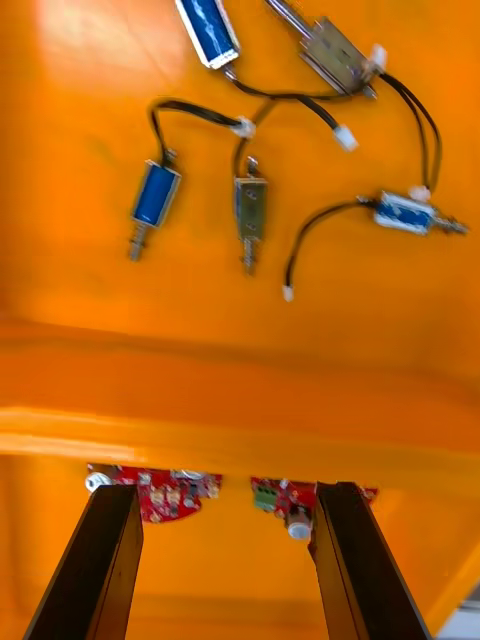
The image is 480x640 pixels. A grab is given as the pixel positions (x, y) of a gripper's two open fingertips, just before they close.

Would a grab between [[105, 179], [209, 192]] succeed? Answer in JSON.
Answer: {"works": true}

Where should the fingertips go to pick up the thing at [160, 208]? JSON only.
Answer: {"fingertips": [[117, 181], [197, 201]]}

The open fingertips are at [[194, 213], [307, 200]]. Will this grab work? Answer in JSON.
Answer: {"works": true}

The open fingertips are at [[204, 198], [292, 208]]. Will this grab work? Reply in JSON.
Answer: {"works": true}

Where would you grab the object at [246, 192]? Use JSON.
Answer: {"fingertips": [[212, 218], [285, 217]]}

